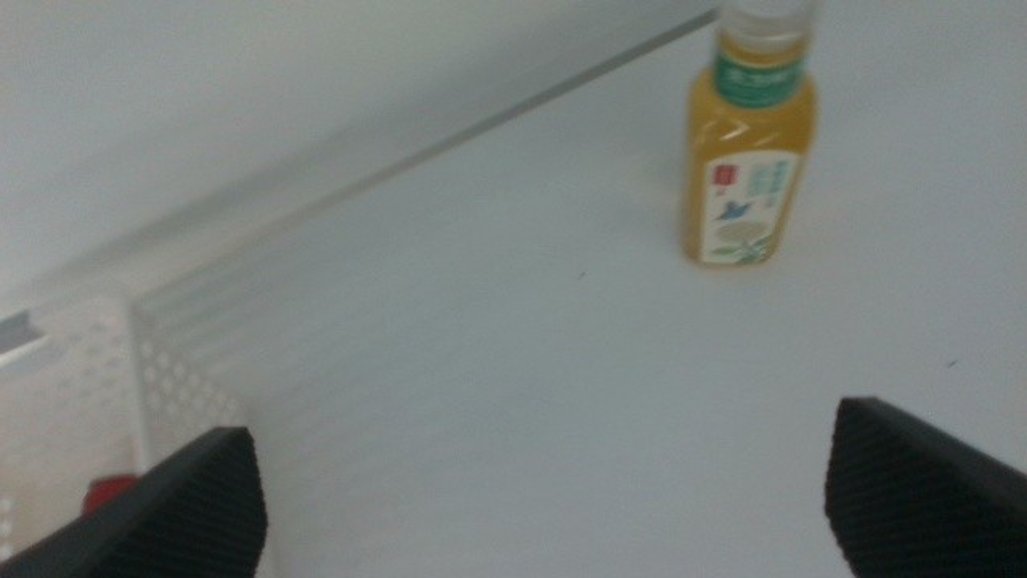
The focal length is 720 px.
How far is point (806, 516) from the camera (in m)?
0.402
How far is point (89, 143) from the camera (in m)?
0.458
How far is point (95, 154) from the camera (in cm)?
46.7
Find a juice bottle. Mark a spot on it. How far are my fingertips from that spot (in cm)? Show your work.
Where the fingertips would meet: pixel (543, 466), depth ≈ 11.9 cm
Juice bottle: pixel (750, 153), depth ≈ 35.7 cm
Ahead = object depth - fingertip depth = 35.7 - 11.9 = 23.8 cm
Right of the fingertips ≈ 10.8 cm
Down from the fingertips ≈ -9.7 cm
Distance = √(ahead² + right² + down²) = √(23.8² + 10.8² + (-9.7)²) = 27.9 cm
